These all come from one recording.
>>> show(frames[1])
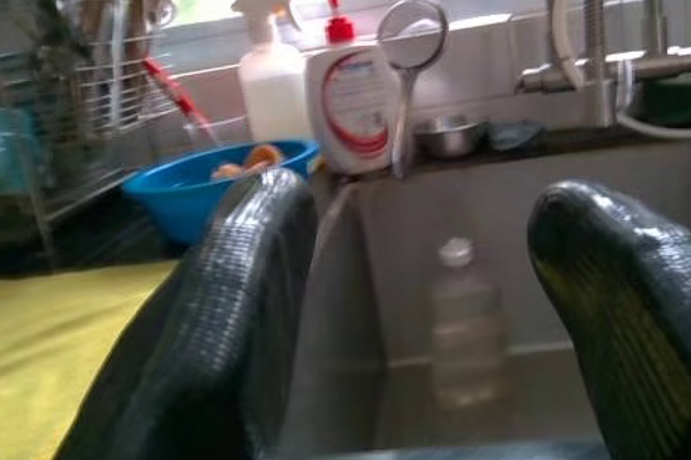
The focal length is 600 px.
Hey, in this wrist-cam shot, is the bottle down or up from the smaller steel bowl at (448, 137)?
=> down
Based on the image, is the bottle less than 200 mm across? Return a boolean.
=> true
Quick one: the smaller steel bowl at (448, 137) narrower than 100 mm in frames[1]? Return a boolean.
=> true
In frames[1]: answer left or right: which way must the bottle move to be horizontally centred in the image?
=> left
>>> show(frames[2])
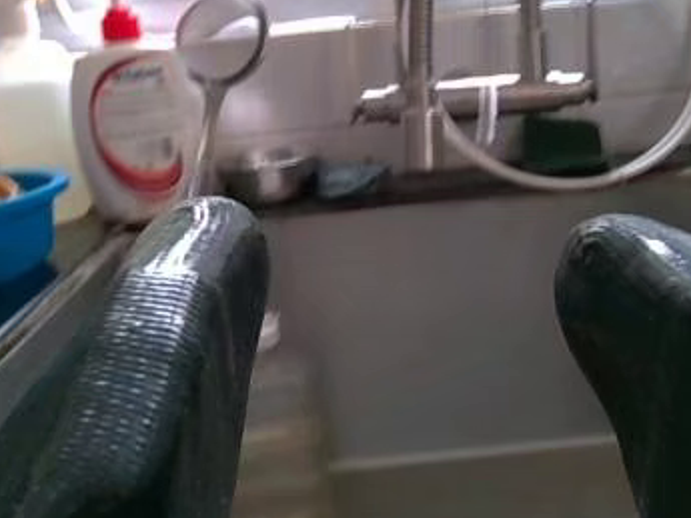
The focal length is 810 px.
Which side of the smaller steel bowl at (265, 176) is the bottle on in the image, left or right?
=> left
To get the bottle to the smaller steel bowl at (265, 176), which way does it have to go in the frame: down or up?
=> down
